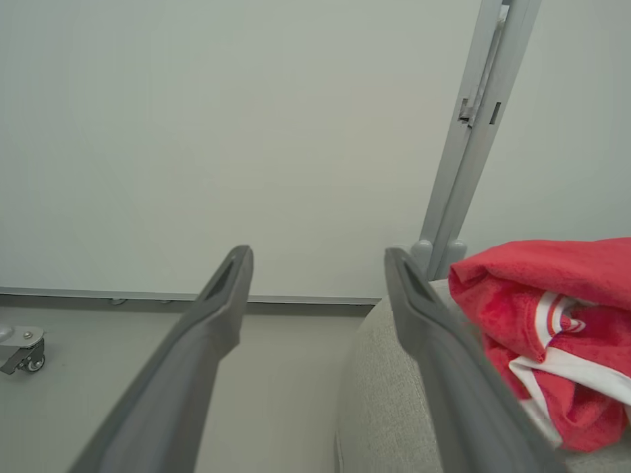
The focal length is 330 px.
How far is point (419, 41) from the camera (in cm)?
47.7
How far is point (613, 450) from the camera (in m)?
0.21
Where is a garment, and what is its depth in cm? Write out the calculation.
Pixel: (607, 323)
Endpoints: (593, 241), (593, 449)
Size in the image = 449 - 241 = 208 px
True size ≈ 14.1 cm
Distance = focal length · true size / size in the image = 330 · 14.1 / 208 = 22.4 cm
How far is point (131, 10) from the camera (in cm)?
44.3
